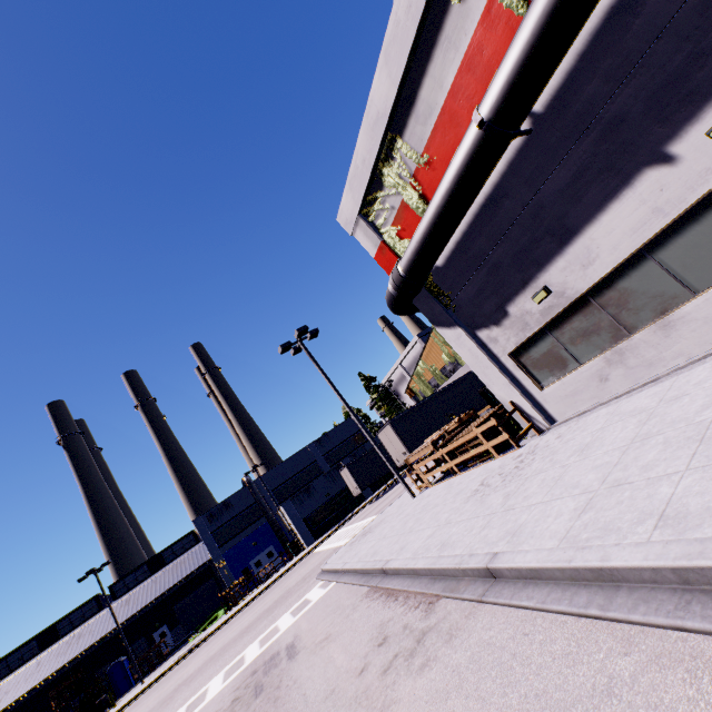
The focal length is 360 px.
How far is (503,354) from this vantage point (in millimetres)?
11469

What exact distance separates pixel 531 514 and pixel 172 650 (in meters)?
49.5

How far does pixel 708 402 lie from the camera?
17.3 ft

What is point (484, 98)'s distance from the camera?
7578mm

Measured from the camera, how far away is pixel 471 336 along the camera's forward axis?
39.4 feet

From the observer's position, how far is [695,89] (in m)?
6.05

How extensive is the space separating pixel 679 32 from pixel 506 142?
2922 millimetres

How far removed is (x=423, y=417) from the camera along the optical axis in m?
24.5

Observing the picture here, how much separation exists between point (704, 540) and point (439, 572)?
15.8ft

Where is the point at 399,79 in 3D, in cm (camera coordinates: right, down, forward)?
(122, -767, 988)

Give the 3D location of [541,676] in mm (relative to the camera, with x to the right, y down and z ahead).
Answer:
(1766, 3060, 3395)

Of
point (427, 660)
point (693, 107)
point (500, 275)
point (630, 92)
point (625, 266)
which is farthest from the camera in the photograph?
point (500, 275)

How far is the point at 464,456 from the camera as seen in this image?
13078mm

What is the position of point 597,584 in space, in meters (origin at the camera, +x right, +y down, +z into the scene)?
(2.61, 2.47, 3.84)

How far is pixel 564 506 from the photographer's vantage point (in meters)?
5.48

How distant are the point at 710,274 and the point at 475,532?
6.87 meters

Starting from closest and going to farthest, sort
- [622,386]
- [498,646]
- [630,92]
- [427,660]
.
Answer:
[498,646]
[427,660]
[630,92]
[622,386]

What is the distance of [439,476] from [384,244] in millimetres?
10991

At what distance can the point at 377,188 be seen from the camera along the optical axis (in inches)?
496

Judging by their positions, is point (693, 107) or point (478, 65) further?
point (478, 65)

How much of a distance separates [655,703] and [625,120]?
883 cm

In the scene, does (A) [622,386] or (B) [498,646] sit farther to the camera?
(A) [622,386]

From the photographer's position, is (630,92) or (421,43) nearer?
(630,92)
